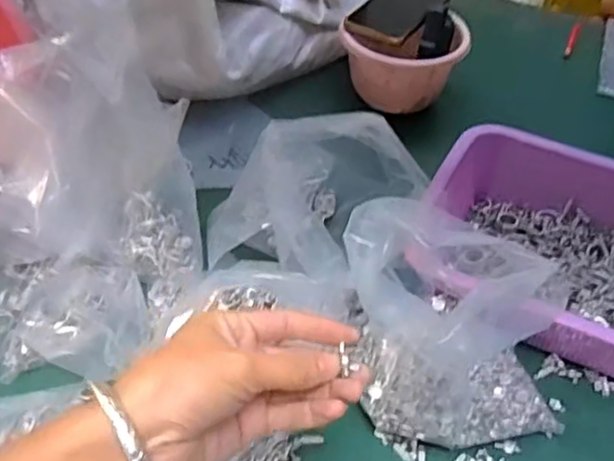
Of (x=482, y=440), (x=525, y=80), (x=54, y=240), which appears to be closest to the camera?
(x=482, y=440)

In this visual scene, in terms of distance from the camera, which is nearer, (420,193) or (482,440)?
(482,440)

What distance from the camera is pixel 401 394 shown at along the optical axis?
461 mm

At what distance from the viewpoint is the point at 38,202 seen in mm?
538

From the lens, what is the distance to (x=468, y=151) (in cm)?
64.6

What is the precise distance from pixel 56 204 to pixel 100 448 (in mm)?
335

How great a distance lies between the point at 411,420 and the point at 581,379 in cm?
17.4

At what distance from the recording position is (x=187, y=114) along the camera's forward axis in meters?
0.736

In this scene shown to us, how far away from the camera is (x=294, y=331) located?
0.326 metres

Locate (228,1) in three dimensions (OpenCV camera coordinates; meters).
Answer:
(-0.086, -0.253, 0.749)

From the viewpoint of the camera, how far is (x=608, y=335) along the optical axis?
53.0cm

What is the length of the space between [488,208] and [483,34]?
39.1cm

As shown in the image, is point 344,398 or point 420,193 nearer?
point 344,398

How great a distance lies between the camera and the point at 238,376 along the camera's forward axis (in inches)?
11.05

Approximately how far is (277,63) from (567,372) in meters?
0.480

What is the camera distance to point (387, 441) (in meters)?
0.487

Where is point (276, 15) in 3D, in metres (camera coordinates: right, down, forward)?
(-0.034, -0.247, 0.775)

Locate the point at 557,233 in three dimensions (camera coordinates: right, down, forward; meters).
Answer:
(0.248, 0.004, 0.629)

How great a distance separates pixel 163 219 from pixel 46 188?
11.7 centimetres

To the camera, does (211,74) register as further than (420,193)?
Yes

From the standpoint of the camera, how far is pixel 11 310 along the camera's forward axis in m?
0.560

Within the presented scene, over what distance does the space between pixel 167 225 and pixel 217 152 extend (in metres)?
0.141

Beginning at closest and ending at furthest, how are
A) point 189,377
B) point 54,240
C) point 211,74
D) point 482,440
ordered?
point 189,377 → point 482,440 → point 54,240 → point 211,74
